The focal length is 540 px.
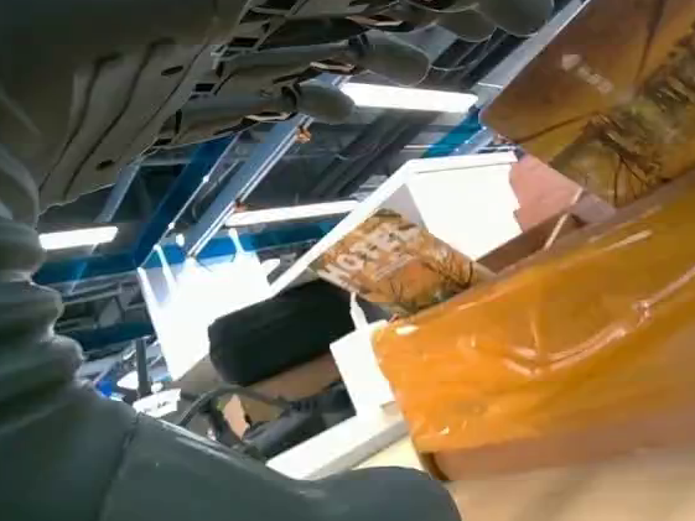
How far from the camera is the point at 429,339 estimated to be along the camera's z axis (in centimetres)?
20.9

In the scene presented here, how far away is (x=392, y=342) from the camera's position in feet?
0.744

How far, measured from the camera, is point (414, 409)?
22.6 cm

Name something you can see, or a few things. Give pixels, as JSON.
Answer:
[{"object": "brown printed card", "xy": [653, 79]}]

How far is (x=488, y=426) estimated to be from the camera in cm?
19.3
